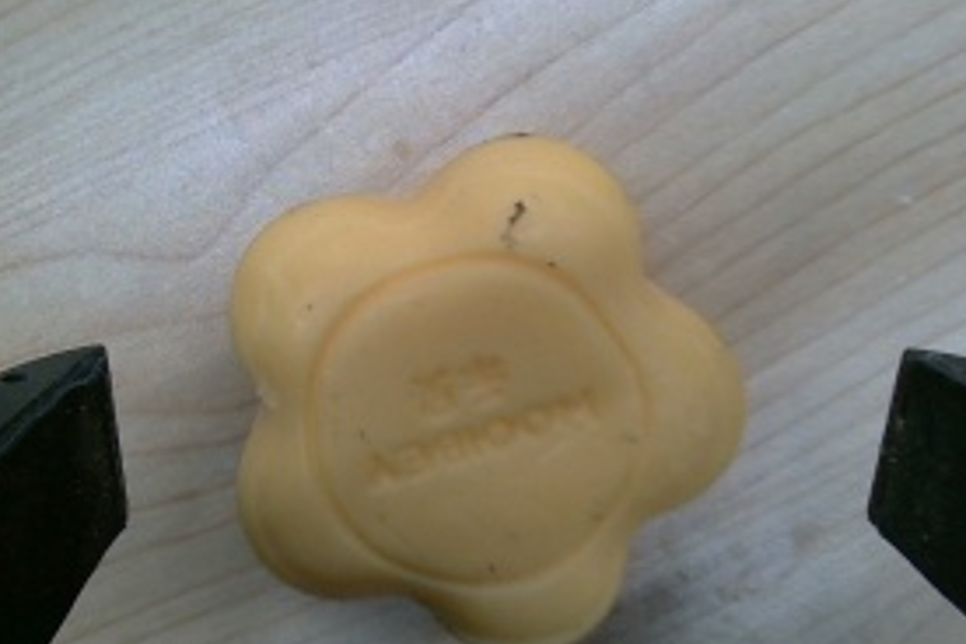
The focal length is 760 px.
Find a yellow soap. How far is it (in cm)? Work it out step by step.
Position in the image: (502, 393)
Edge pixels: (327, 200), (602, 618)
Size in pixels = √((602 - 327)² + (618 - 200)²) = 500 px
Real size ≈ 6.1 cm
Depth = focal length · real size / size in pixels = 760 · 6.1 / 500 = 9.3 cm
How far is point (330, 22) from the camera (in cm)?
11.4
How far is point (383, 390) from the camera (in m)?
0.087
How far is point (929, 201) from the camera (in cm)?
11.4
